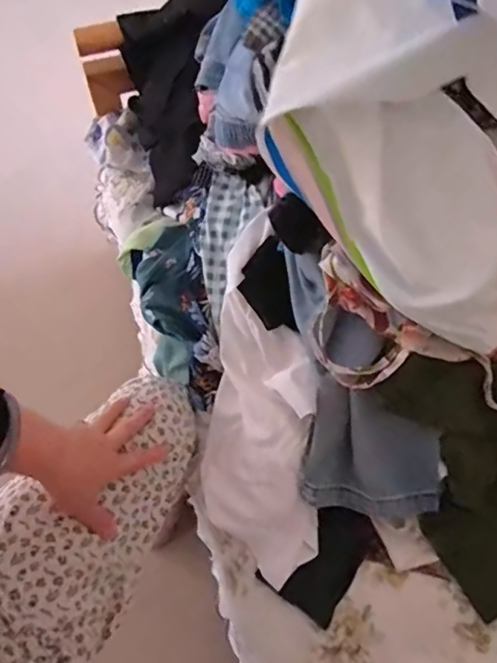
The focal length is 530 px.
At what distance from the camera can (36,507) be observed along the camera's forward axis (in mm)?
521

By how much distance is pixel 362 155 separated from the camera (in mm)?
470

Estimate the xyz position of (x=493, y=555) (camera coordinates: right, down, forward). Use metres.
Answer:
(0.284, 0.259, 0.630)

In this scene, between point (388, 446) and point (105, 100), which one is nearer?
point (388, 446)

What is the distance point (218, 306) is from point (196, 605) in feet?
1.949

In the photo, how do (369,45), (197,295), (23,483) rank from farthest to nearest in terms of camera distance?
(197,295)
(23,483)
(369,45)

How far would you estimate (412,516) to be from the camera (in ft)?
2.050

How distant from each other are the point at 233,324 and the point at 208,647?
622mm

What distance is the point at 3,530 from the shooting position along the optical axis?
506mm

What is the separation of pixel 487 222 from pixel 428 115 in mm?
108

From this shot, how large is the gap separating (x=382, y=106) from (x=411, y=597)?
0.543 meters

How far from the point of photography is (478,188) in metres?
0.462

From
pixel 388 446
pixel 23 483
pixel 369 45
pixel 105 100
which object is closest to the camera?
pixel 369 45

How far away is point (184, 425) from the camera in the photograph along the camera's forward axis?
643 millimetres

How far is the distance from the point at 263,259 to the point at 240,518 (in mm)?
309

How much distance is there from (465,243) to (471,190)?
47 millimetres

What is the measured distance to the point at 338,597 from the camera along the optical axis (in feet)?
2.047

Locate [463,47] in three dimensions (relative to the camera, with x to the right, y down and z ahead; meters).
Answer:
(0.176, -0.235, 0.429)

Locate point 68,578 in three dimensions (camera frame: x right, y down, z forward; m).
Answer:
(-0.175, 0.237, 0.513)

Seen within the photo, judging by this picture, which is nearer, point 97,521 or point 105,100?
point 97,521

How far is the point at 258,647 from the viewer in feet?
2.041

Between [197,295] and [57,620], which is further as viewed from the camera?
[197,295]

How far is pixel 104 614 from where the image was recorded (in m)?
0.538
